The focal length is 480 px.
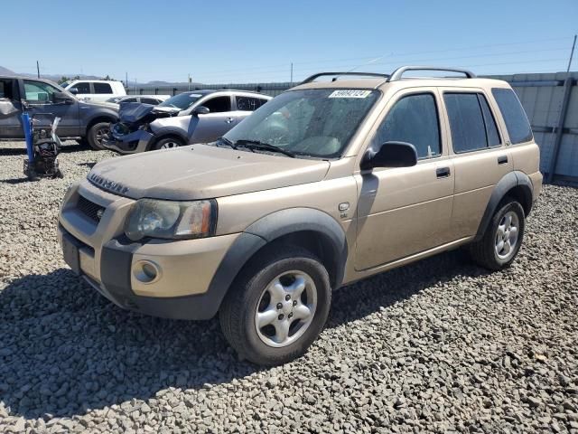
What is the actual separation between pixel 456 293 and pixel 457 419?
1785 millimetres

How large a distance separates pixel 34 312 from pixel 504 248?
432cm

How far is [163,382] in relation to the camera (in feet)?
9.59

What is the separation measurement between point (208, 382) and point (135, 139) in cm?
740

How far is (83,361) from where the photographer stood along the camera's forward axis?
306cm

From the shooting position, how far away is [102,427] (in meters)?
2.53

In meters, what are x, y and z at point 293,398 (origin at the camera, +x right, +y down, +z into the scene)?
(0.03, 1.07, 2.83)

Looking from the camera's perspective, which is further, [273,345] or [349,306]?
[349,306]

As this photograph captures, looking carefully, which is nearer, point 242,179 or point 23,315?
point 242,179

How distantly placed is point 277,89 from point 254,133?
13.7 meters

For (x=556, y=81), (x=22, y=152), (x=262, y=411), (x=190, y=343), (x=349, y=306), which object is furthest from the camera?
(x=22, y=152)

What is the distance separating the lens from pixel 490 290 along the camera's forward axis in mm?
4430

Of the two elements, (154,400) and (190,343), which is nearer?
(154,400)

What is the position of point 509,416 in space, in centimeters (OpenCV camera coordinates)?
(127, 114, 275)

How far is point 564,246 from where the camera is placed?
5.78 m

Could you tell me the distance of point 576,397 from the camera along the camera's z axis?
9.64 feet

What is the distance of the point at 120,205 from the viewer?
111 inches

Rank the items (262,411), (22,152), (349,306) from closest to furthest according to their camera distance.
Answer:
(262,411)
(349,306)
(22,152)

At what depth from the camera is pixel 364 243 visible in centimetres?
342

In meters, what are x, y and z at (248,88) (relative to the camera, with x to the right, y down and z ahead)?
(-1.54, -4.93, 18.36)

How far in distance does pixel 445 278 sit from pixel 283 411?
2.56 meters

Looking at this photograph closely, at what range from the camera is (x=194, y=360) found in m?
3.16

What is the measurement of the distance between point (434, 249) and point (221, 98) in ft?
24.6
